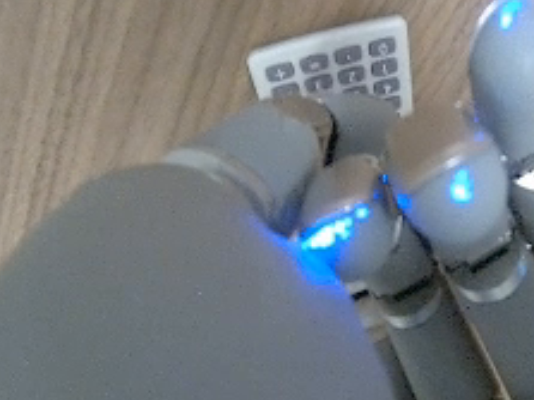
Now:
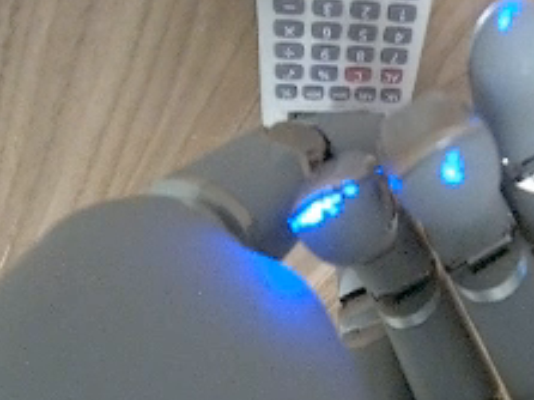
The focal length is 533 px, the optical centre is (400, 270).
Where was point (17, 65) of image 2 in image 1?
[77, 131]
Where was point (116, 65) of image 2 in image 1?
[166, 121]
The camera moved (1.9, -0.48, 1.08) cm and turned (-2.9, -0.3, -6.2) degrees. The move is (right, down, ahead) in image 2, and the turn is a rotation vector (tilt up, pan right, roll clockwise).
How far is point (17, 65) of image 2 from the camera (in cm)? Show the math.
Same point in image 1: (77, 131)
Lens distortion: small, but non-square pixels can throw off triangulation
Estimated depth ≈ 17.7 cm
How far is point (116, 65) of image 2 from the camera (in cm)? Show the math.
Same point in image 1: (166, 121)
Lens distortion: small, but non-square pixels can throw off triangulation
Estimated depth ≈ 18.3 cm
